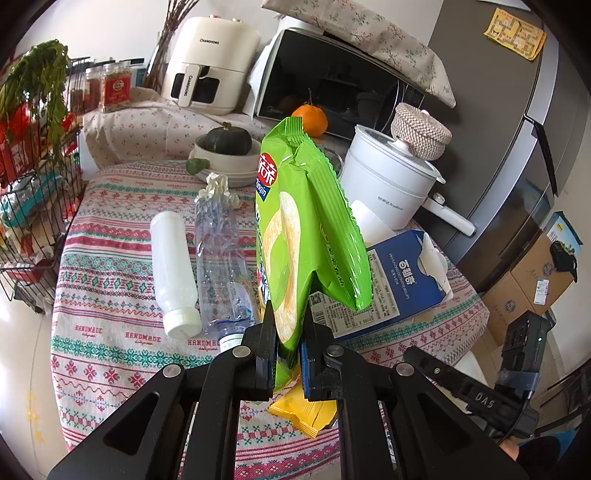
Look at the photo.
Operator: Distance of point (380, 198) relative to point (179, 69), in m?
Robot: about 0.61 metres
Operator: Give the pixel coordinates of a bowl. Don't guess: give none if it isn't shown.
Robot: (231, 164)
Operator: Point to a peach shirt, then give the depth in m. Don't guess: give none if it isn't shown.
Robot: none
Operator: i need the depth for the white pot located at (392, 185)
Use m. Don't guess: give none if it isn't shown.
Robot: about 0.42 metres
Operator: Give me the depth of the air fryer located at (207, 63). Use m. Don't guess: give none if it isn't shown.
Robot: about 0.41 metres
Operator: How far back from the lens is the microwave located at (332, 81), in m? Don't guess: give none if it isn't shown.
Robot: about 0.45 metres
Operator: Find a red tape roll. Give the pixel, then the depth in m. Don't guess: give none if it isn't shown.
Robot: none
